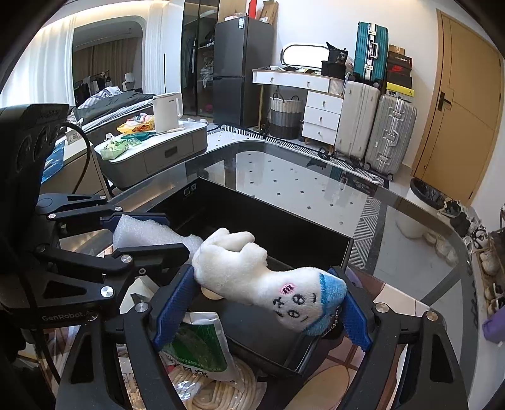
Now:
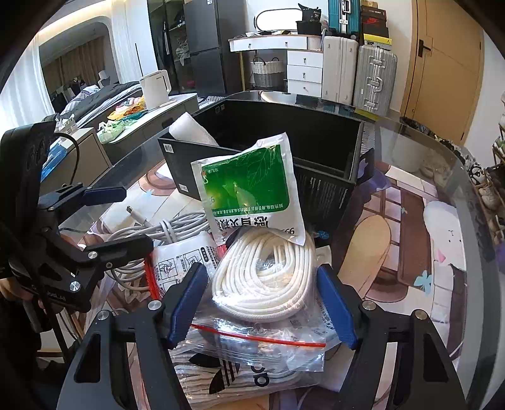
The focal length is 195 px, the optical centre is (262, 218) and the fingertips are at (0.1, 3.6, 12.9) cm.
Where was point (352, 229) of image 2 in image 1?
[302, 382]
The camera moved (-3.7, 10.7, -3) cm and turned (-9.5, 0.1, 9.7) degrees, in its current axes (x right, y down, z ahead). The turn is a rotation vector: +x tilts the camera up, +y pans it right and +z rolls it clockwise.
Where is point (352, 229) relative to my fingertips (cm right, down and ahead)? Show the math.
Same point in image 1: (302, 382)
Lens distortion: too large to triangulate
Estimated depth ≈ 17.1 cm
Right of the camera ≈ 8.6 cm
Down from the camera ≈ 1.0 cm
From the fingertips = (right, down, depth) - fingertips = (8.6, 1.0, 17.1) - (0.1, 3.6, 12.9) = (8.5, -2.6, 4.2) cm
Between the fingers? no
